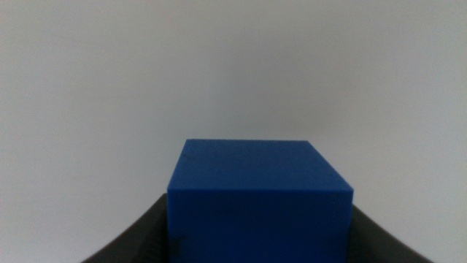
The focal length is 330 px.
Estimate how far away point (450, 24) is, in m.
0.197
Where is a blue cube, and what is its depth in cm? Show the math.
Position in the image: (259, 201)
Edge pixels: (167, 201), (352, 201)
Size in pixels = 352 - 167 = 185 px
True size: about 5.6 cm
Distance from the camera = focal length * true size / size in pixels = 330 * 5.6 / 185 = 10.0 cm
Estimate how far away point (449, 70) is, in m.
0.201
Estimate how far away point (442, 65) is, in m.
0.201
